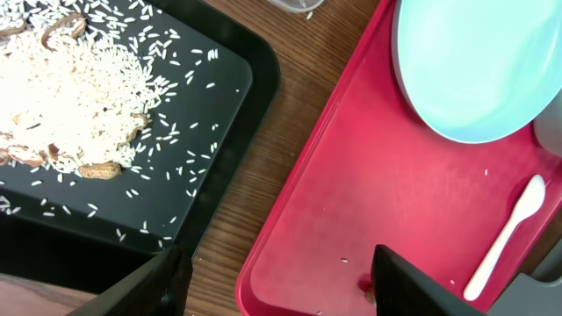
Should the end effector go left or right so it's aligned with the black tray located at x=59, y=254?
left
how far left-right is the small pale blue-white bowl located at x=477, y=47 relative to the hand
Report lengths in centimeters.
right by 16.8 cm
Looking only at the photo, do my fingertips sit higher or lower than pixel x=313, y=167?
lower
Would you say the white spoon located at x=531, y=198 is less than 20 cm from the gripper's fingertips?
nope
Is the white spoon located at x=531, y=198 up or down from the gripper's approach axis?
down
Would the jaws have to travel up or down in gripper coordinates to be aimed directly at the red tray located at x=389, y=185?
down
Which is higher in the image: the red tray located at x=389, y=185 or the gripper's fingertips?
the red tray located at x=389, y=185
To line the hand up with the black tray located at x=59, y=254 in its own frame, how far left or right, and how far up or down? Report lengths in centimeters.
left by 14.6 cm, down by 6.6 cm
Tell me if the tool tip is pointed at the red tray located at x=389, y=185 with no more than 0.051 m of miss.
nope
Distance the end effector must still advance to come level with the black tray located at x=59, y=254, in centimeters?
6.8 cm
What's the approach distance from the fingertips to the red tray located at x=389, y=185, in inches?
6.0 in
